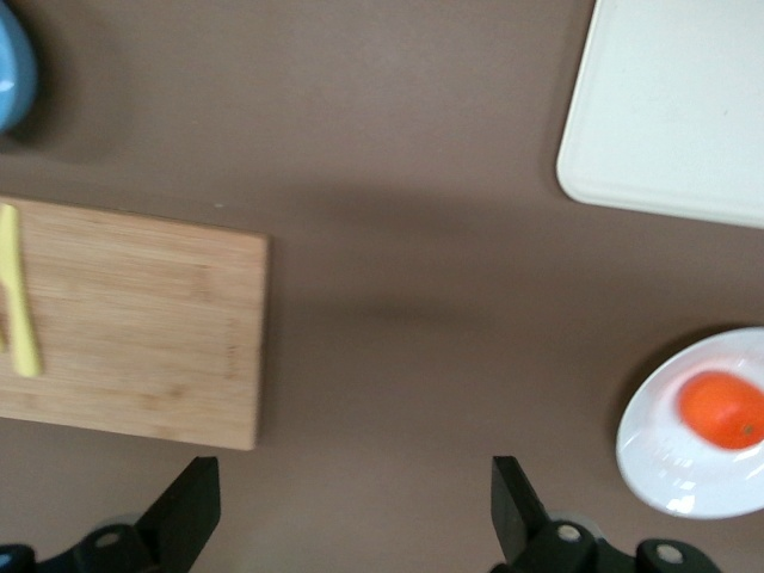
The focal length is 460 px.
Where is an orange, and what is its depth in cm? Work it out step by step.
Location: (720, 405)
Edges: (721, 371), (721, 447)
Span in pixels = 447 - 371 = 76 px
Physical span ≈ 7.1 cm
Depth = focal length × physical span / span in pixels = 460 × 7.1 / 76 = 43.0 cm
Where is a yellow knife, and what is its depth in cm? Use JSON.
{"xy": [25, 349], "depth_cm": 45.2}
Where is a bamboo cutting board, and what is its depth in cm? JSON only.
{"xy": [147, 305], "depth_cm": 44.0}
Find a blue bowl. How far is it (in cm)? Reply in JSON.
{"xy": [22, 54], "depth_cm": 34.5}
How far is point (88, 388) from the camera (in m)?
0.47
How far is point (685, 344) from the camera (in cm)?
46.3
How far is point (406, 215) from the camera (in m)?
0.42
